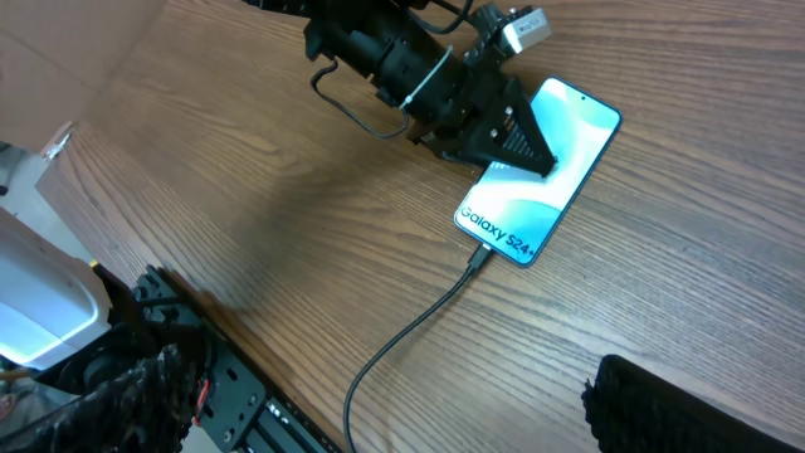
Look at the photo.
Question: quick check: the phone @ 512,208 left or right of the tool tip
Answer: right

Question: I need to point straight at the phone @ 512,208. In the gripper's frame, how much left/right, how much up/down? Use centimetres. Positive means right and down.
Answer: 9.7, 6.4

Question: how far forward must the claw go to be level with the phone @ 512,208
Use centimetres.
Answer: 26.0

